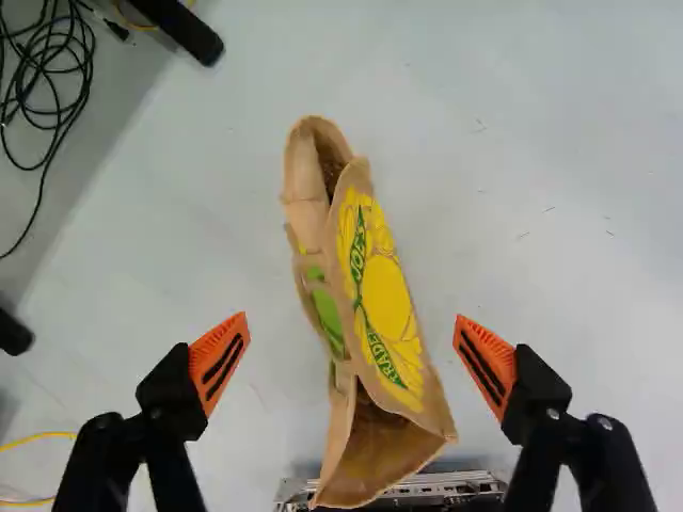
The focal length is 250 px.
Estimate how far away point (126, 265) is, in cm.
61.9
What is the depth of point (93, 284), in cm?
62.6
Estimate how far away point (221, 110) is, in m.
0.576
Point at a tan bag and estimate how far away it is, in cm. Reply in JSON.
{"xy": [390, 420], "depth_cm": 45.2}
